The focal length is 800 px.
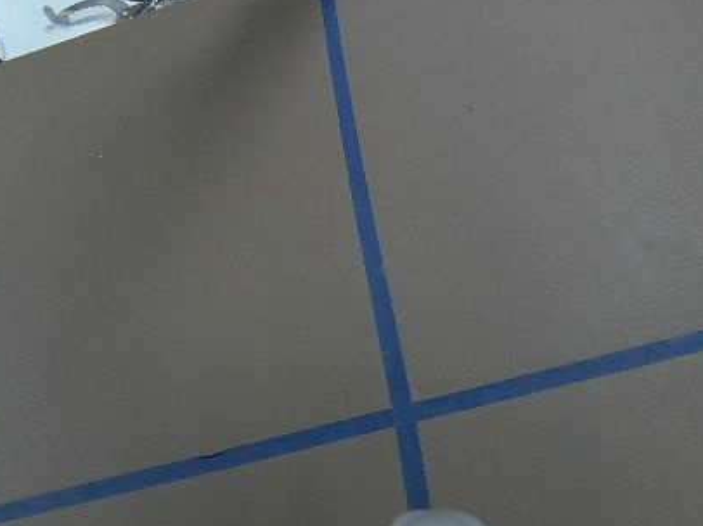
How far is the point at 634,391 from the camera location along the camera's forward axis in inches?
13.58

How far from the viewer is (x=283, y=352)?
411 mm

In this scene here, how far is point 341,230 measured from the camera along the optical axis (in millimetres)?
449

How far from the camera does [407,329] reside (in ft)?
1.30

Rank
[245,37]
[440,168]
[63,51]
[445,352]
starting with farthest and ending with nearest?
[63,51]
[245,37]
[440,168]
[445,352]

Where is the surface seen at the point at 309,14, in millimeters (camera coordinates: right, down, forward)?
(-30, -178, 581)

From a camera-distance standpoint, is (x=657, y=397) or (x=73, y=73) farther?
(x=73, y=73)

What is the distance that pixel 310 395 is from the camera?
0.39 meters

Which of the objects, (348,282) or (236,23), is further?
(236,23)

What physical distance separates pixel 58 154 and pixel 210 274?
186mm

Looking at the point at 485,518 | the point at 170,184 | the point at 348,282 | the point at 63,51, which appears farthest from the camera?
the point at 63,51

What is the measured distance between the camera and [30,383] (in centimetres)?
44.9

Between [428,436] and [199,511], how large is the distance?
0.11 m

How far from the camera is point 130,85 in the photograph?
59.2 centimetres

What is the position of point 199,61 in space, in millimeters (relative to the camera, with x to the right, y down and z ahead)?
(-109, -145, 585)

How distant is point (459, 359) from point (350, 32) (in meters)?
0.28

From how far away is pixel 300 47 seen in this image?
56.0 centimetres

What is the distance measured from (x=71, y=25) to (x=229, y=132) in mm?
448

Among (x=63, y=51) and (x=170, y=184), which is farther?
(x=63, y=51)

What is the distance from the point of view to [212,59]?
582 mm

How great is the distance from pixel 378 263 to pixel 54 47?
1.251 ft

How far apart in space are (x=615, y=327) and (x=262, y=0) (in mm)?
382

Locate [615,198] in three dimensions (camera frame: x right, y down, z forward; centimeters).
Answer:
(13.5, -3.3, 40.9)
